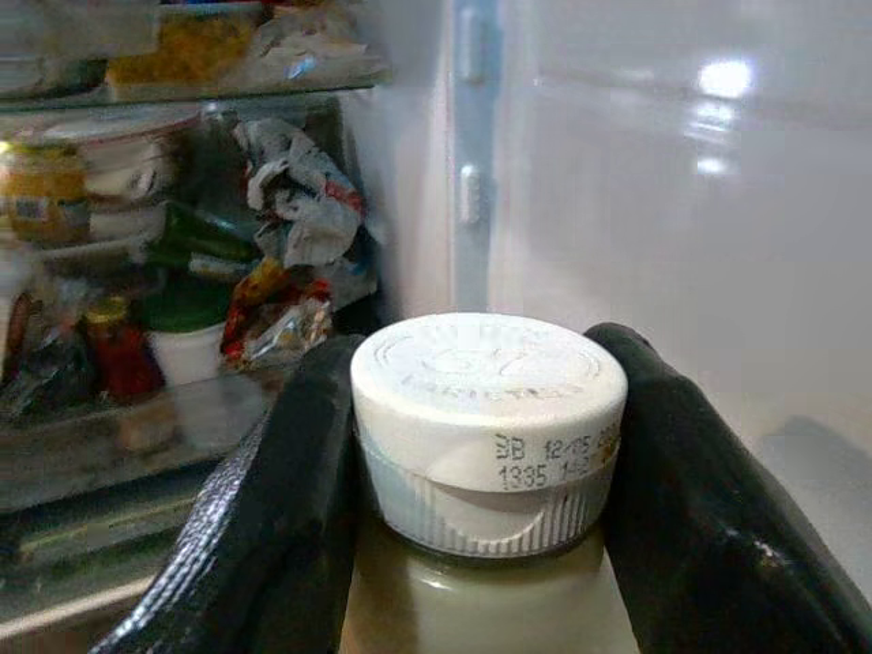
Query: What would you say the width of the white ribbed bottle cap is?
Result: Approximately 32 mm.
